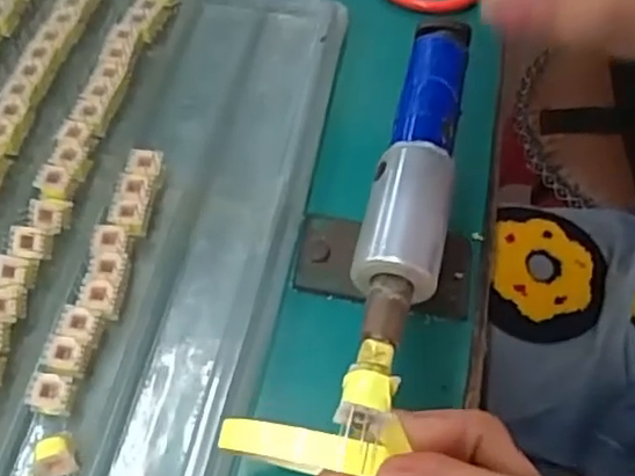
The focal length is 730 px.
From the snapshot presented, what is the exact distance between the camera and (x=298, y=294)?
1.105 ft

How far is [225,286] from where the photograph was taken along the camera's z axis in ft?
1.087

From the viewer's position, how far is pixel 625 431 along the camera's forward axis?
0.459 m

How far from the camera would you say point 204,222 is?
346 mm

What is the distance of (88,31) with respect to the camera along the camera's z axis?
405 mm

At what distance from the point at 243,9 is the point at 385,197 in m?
0.242

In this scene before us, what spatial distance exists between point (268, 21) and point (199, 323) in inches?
7.54

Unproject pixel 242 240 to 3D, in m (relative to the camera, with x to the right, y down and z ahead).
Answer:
(-0.036, 0.001, 0.345)

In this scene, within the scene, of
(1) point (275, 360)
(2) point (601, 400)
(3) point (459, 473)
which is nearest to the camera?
(3) point (459, 473)

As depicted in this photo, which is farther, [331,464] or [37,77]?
[37,77]

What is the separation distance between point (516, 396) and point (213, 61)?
27.9cm

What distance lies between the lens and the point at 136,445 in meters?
0.291

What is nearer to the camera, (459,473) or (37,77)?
(459,473)

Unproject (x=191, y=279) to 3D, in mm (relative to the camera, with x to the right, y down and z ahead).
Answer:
(-58, 19, 330)

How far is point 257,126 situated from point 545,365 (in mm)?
241

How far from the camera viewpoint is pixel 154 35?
1.326ft

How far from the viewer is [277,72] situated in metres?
0.398

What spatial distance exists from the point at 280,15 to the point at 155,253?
6.55 inches

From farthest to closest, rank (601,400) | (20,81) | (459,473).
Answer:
(601,400) > (20,81) > (459,473)

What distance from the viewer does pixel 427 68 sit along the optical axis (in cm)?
24.5

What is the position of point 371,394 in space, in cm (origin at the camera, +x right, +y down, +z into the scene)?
(1.3, 4.0, 18.6)

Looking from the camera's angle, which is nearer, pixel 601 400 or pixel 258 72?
pixel 258 72

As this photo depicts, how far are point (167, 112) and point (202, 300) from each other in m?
0.111
